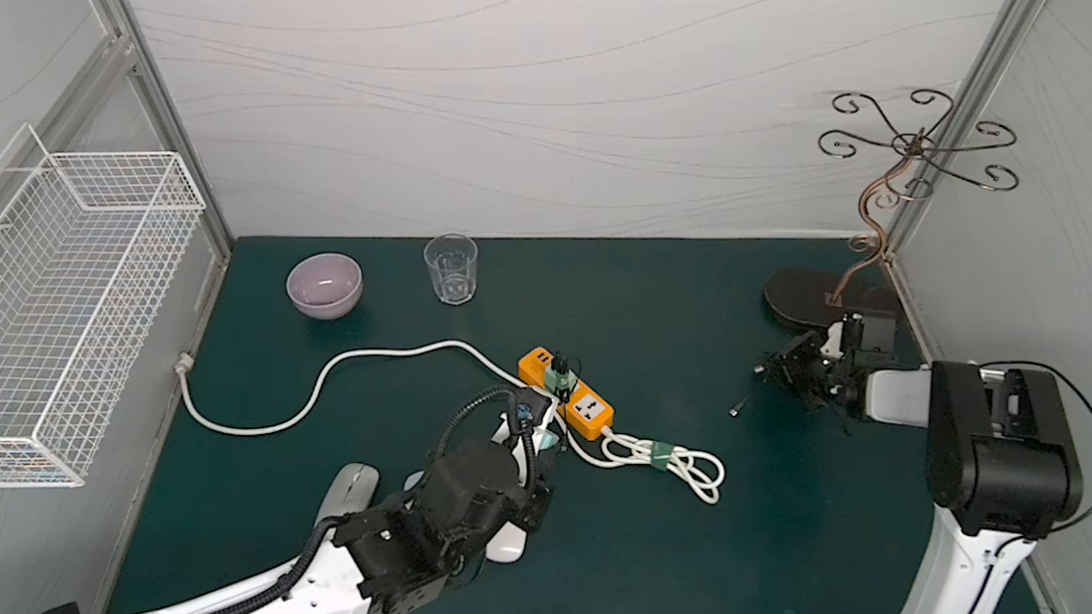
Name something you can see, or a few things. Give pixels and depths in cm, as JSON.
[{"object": "short black usb cable", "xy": [737, 412], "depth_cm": 101.8}, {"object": "pink bowl", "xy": [324, 286], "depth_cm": 113.0}, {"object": "brown metal jewelry stand", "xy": [844, 304], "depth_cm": 113.9}, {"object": "clear glass cup", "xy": [451, 259], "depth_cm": 115.9}]
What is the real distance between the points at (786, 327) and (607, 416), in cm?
35.6
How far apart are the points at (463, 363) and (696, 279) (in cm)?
40.5
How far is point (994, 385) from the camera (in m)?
0.617
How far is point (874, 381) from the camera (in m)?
0.780
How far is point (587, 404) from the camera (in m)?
0.993
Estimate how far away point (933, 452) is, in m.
0.597
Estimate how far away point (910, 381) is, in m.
0.703
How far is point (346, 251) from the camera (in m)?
1.139
